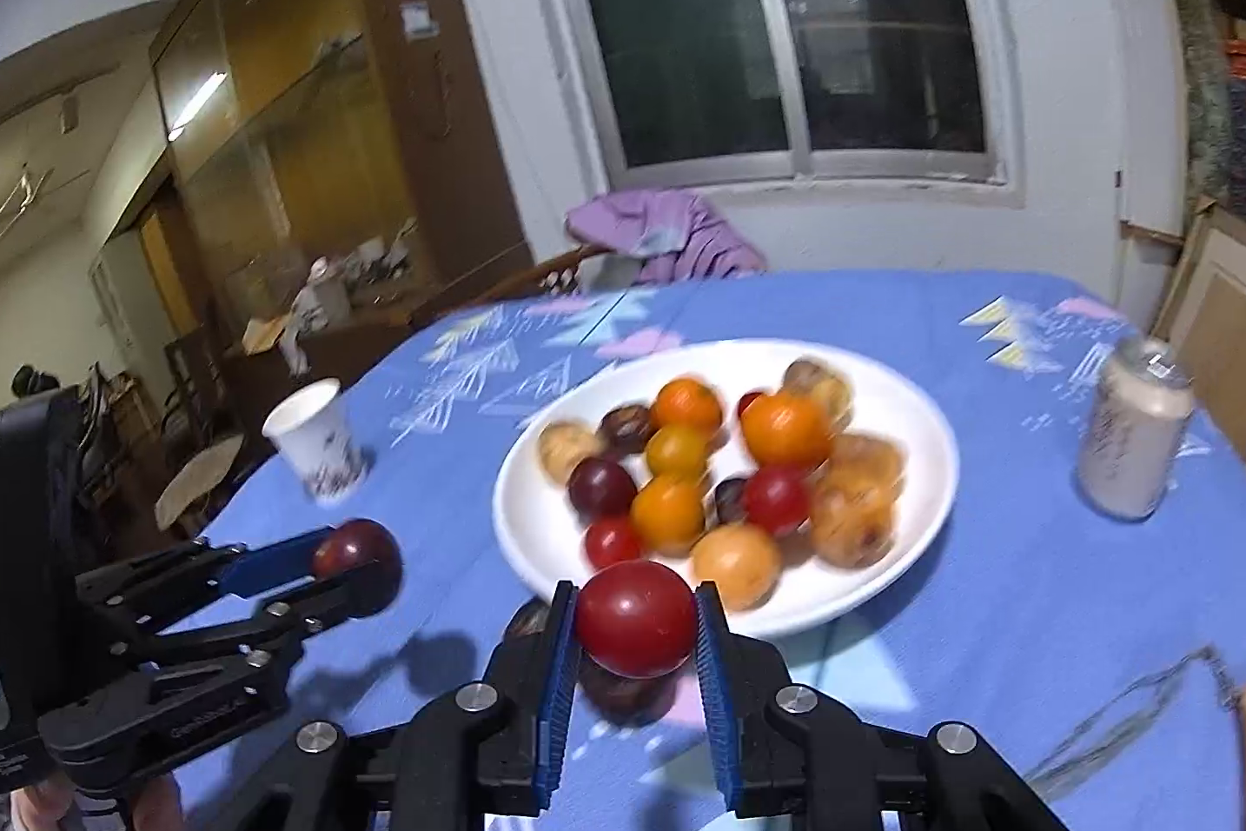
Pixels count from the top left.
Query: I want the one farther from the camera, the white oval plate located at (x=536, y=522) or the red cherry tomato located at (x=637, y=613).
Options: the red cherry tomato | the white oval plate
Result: the white oval plate
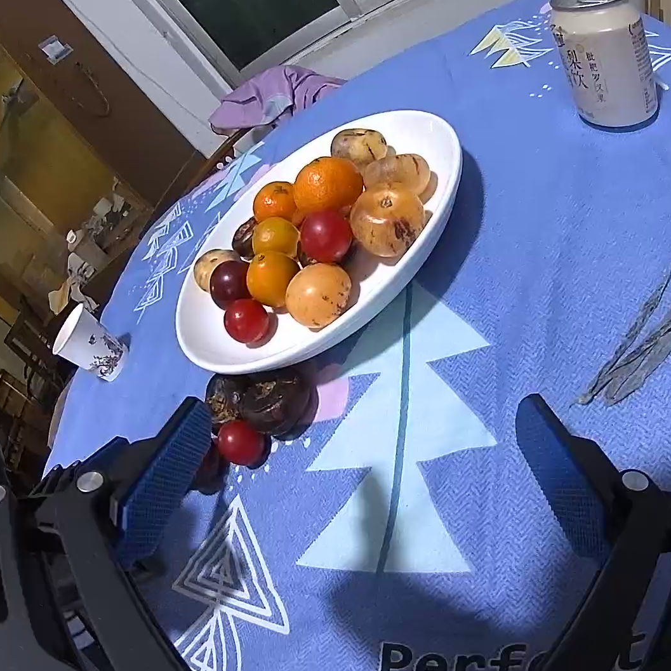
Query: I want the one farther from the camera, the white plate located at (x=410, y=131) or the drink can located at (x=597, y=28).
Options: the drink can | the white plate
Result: the white plate
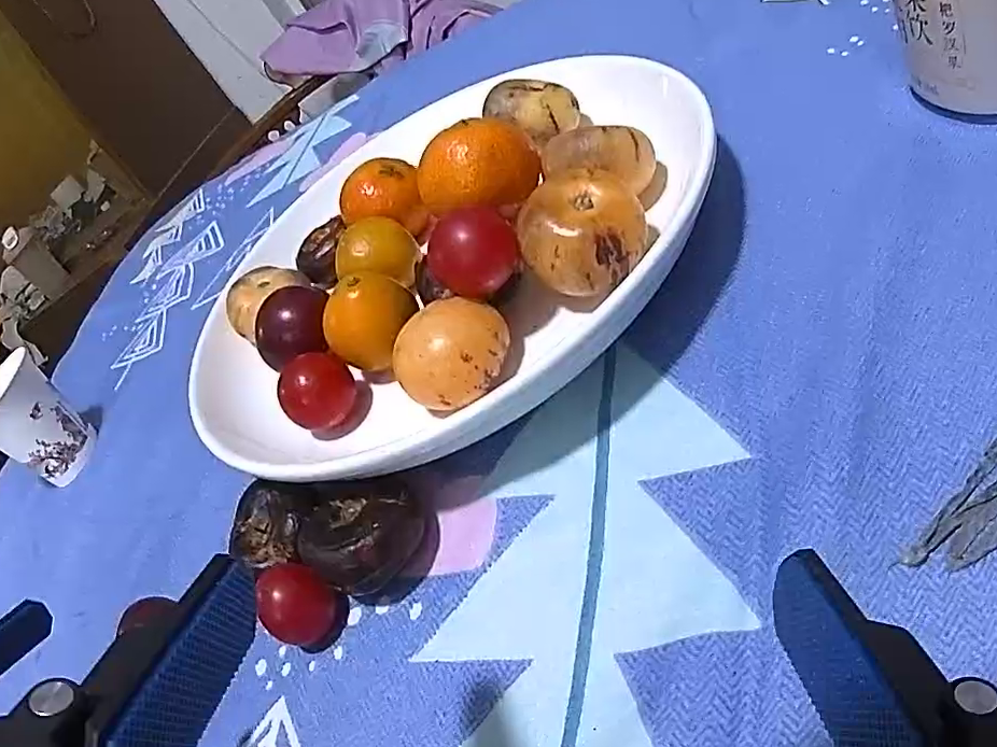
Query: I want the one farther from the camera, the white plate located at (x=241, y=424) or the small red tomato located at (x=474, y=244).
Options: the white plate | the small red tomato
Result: the white plate
